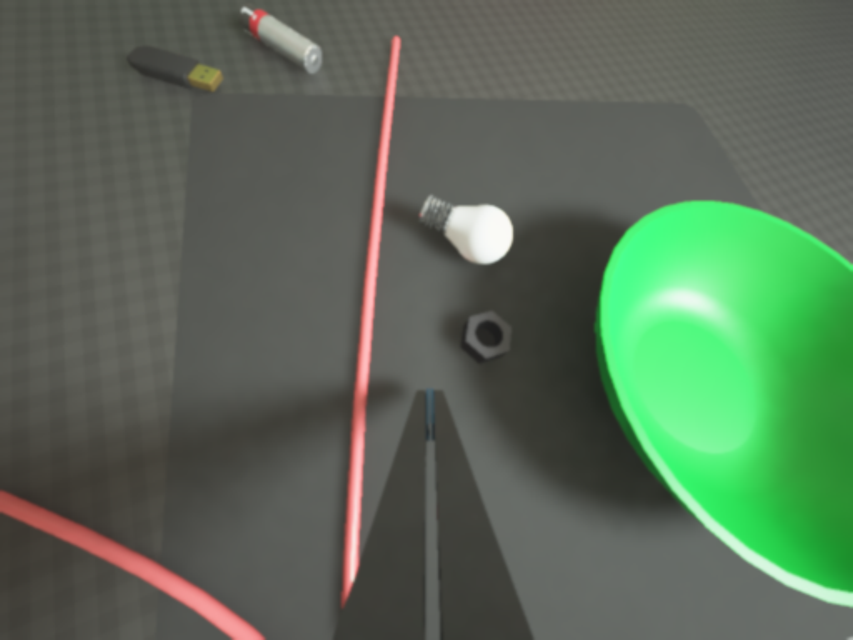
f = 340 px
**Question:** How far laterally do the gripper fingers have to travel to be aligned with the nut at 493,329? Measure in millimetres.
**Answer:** 29 millimetres to the right

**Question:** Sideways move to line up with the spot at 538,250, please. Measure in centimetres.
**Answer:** 5.8 centimetres to the right

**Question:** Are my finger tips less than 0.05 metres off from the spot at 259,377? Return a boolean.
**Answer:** false

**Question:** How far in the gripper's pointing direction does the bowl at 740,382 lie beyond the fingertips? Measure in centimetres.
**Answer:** 3.3 centimetres

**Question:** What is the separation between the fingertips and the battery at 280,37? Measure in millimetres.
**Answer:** 217 millimetres

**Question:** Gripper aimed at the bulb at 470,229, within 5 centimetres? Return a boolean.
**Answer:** false

